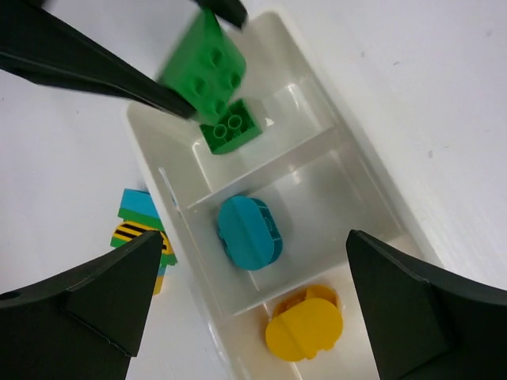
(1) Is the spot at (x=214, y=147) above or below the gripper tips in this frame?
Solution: The spot at (x=214, y=147) appears above the gripper tips in the frame.
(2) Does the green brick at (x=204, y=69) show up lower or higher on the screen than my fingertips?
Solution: The green brick at (x=204, y=69) is higher in the shot.
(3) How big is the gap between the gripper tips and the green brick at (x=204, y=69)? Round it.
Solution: It's 8cm.
